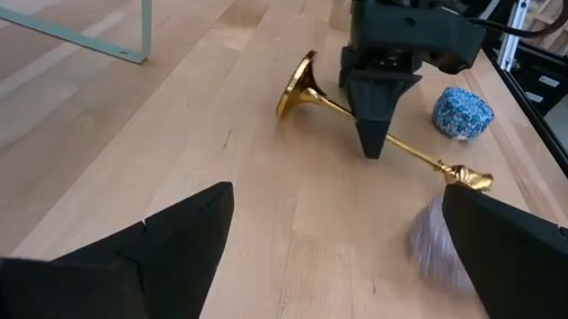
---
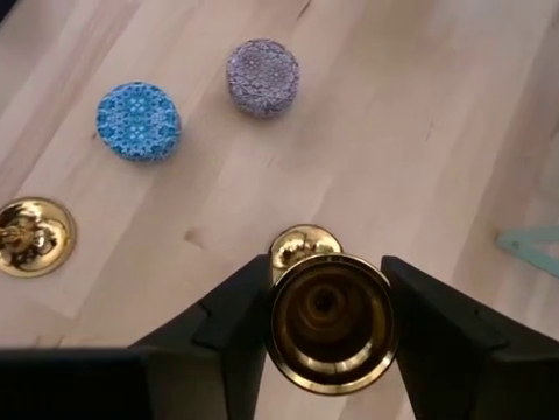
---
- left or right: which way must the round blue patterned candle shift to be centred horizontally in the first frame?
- Left
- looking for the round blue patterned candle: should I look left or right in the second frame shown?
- Left
